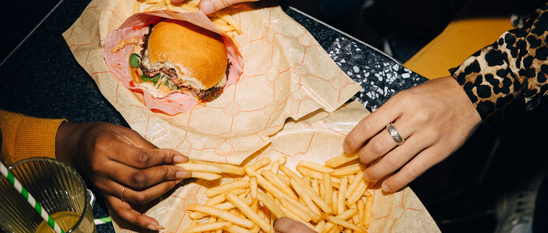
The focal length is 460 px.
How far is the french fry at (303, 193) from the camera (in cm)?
42.7
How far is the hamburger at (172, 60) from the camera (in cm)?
54.5
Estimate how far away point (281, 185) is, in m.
0.44
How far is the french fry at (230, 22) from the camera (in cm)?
55.9
